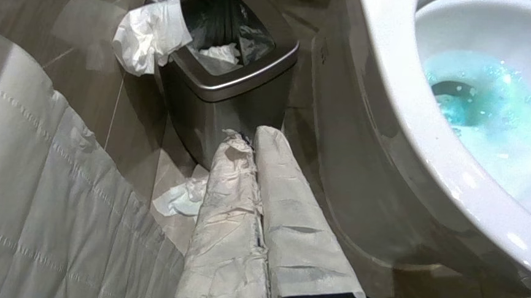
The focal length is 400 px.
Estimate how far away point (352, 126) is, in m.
0.669
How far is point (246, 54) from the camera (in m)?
0.684
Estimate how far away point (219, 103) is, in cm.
56.4
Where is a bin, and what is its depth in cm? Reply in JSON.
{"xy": [222, 95], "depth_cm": 55.1}
